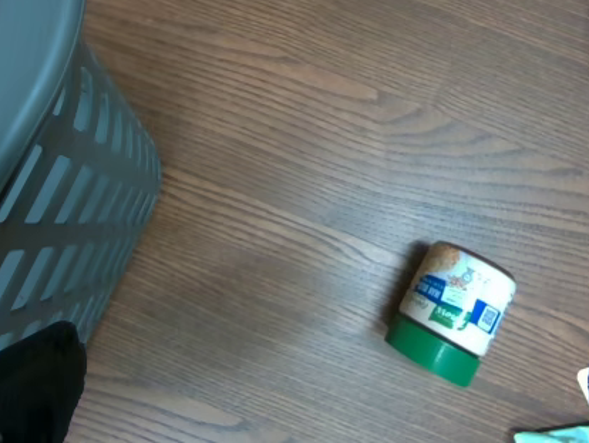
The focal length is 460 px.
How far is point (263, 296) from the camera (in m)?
0.366
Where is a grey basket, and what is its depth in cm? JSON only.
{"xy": [9, 163], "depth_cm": 9.9}
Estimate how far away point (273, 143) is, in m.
0.380
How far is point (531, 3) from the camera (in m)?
0.407
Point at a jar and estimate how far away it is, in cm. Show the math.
Position in the image: (446, 324)
Opposite edges: (423, 367), (479, 258)
Size in the image = sqrt((479 - 423)**2 + (367 - 258)**2) = 123 px
True size ~ 8.2 cm
Distance = focal length * true size / size in the image = 460 * 8.2 / 123 = 30.7 cm
